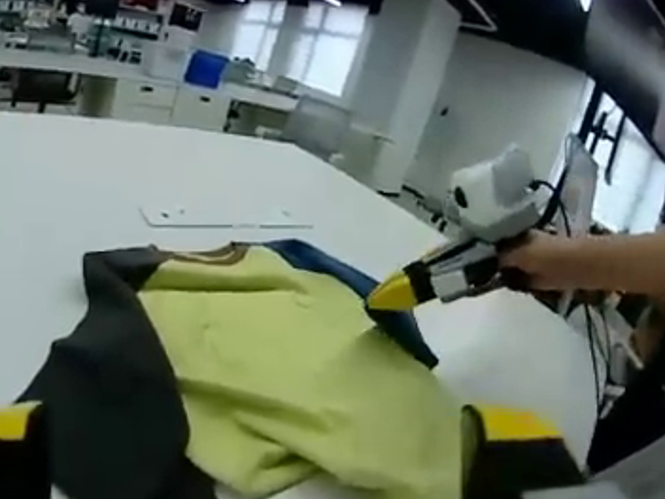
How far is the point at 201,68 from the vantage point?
8.172 feet

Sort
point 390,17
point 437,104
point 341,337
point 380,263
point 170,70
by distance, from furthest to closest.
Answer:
point 437,104, point 390,17, point 170,70, point 380,263, point 341,337

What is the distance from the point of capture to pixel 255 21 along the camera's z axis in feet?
20.428

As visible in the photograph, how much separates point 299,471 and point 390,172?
188.37 inches

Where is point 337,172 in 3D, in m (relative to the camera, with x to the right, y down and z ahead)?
(0.018, -0.232, 1.208)

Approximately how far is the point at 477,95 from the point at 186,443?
228.02 inches

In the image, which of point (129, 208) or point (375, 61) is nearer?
point (129, 208)

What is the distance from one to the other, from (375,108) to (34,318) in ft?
15.678

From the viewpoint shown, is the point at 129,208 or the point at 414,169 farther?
the point at 414,169

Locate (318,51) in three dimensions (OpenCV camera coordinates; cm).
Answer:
(-11.3, -310.6, 578.2)

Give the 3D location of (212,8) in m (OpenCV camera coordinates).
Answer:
(-2.028, -4.513, 6.214)

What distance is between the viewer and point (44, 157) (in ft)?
1.801

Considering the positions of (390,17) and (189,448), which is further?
(390,17)

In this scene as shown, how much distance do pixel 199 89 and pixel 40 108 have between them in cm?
148.9

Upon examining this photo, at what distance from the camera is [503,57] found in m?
4.790

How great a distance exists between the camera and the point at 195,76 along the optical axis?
2494 mm

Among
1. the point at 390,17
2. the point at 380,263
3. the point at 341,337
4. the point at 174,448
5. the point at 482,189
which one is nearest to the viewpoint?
the point at 174,448

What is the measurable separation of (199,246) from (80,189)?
217 mm

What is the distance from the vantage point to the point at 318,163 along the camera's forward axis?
125.5 cm

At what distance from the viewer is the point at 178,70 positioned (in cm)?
232.7

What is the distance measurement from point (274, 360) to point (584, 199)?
1.041m

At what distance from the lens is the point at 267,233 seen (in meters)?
0.613

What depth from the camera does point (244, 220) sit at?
62.6cm
